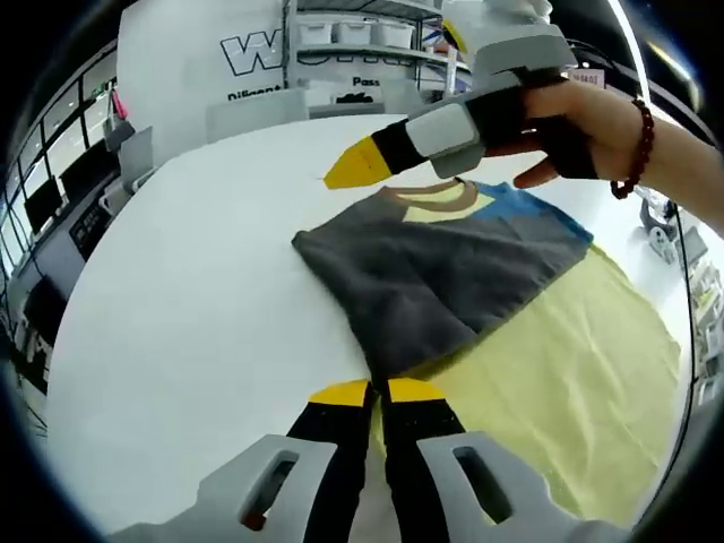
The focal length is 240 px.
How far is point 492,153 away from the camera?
138 mm

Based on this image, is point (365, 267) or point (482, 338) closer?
point (482, 338)

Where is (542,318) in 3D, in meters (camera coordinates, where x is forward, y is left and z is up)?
(0.145, -0.133, -0.035)

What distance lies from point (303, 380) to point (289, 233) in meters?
0.142

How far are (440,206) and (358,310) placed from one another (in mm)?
164

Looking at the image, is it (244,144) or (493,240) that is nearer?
(493,240)

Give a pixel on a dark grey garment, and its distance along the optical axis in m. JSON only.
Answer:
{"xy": [436, 277], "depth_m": 0.171}

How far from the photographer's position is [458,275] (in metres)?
0.174

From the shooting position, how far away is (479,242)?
0.671 feet

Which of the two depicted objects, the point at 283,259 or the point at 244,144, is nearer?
the point at 283,259

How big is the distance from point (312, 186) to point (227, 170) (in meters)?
0.227

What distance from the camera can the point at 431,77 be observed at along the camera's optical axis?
208.3 centimetres

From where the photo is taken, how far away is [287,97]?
0.769 metres

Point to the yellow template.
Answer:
(566, 385)

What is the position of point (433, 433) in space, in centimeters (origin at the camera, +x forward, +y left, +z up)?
(6.1, -2.1, -5.1)

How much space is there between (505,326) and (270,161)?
43.6 cm

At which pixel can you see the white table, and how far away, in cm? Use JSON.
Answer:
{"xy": [192, 317], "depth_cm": 14.6}

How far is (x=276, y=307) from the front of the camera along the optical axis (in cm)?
15.7

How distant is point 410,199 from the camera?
258mm

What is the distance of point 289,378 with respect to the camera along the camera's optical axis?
121 millimetres
